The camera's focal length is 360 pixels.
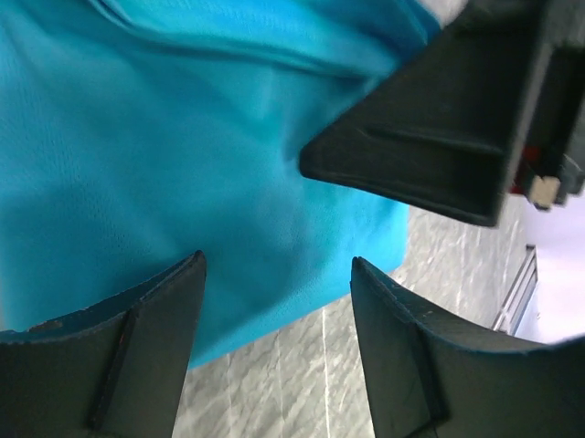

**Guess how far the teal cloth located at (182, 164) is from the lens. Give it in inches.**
Looks like 5.8 inches.

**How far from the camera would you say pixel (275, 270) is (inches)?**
Around 7.2 inches.

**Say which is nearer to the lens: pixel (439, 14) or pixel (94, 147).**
Pixel (94, 147) is nearer.

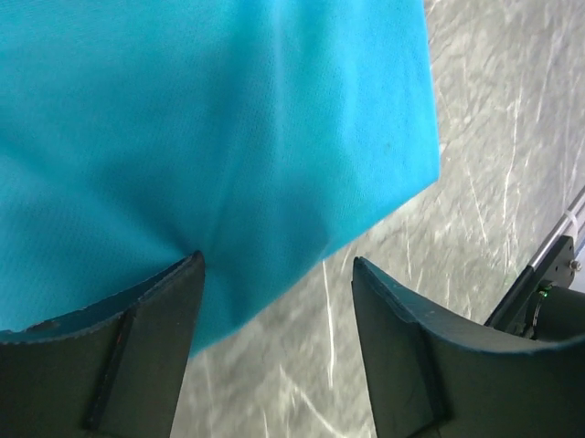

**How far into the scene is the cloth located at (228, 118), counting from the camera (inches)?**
5.5 inches.

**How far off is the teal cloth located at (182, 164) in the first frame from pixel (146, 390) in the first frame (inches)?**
Roughly 3.4 inches.

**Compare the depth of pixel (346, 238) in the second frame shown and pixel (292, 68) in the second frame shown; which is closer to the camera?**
That's pixel (292, 68) in the second frame shown.

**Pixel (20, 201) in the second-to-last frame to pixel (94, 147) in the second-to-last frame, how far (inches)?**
~1.1 inches

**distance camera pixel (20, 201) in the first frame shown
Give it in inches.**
The depth is 4.4 inches.

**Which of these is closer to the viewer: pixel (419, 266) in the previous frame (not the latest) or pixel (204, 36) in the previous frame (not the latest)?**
Pixel (204, 36) in the previous frame (not the latest) is closest.

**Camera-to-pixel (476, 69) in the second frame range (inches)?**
Around 10.5 inches.

